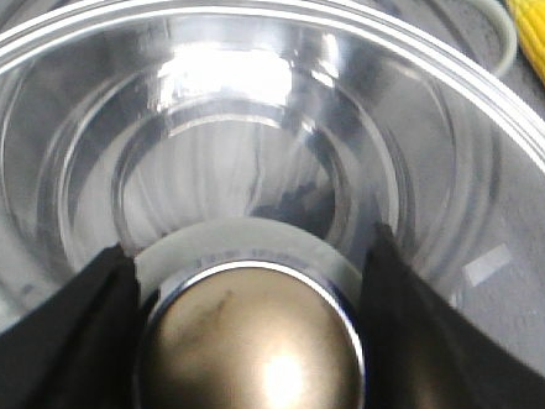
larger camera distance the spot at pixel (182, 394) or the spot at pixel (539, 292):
the spot at pixel (539, 292)
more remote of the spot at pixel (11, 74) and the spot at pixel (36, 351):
the spot at pixel (11, 74)
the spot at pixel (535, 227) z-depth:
392 millimeters
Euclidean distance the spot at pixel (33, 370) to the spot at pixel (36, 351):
4 millimeters
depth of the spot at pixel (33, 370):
76 millimeters
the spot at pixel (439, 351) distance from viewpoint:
88 millimeters
